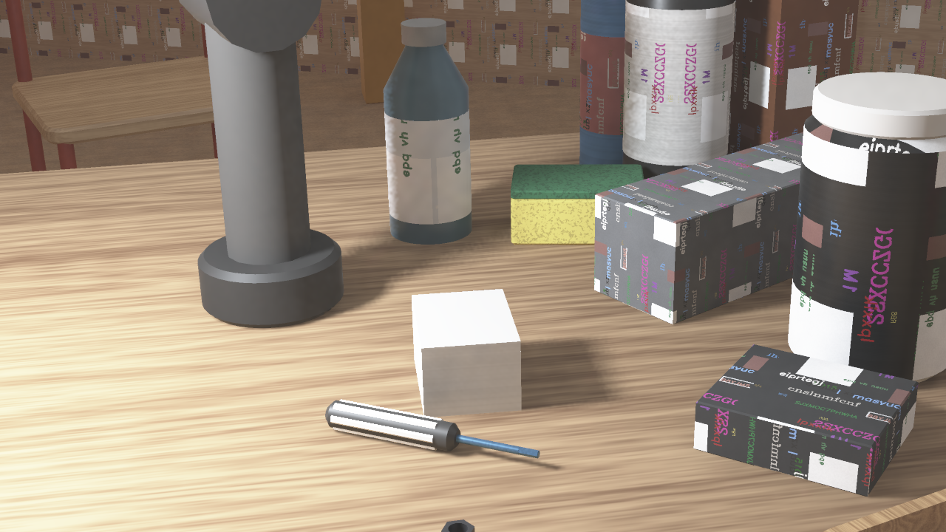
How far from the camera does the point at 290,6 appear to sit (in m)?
0.73

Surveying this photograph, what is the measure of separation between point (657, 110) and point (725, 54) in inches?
2.37

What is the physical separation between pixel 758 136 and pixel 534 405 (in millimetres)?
363

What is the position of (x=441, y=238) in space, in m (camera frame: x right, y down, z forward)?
(-0.022, -0.019, 0.912)

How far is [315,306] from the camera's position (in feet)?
2.61

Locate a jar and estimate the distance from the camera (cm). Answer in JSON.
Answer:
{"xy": [873, 226], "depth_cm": 66.7}

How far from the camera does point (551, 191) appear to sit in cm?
89.1

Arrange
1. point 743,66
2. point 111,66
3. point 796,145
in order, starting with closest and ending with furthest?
point 796,145, point 743,66, point 111,66

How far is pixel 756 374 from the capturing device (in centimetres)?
66.4

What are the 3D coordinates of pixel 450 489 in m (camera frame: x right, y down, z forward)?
(-0.011, 0.105, 0.620)

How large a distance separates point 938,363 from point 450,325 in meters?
0.26

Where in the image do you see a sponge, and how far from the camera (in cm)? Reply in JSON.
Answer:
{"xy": [562, 201], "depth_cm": 89.3}

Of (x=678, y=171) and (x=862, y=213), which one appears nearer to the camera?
(x=862, y=213)

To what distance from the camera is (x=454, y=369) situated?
0.68m

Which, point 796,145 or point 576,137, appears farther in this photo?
point 576,137

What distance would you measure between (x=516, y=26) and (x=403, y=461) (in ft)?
12.21

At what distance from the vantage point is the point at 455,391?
681 millimetres

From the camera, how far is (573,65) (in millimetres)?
4247

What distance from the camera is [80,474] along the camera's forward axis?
64.1 centimetres
